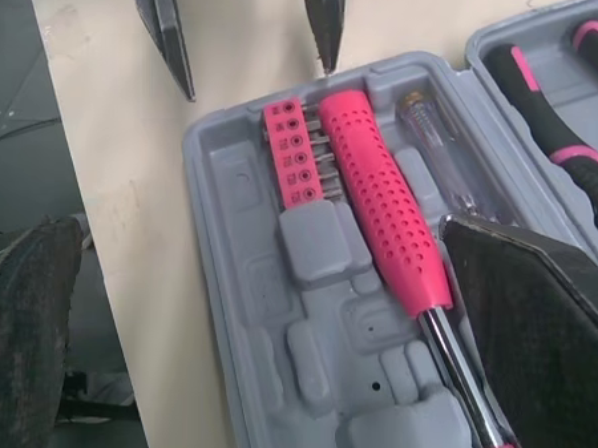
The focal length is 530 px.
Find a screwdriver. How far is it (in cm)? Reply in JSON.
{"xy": [391, 221], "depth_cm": 19.5}
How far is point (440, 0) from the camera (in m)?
0.285
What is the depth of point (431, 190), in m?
0.204
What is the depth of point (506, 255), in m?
0.078
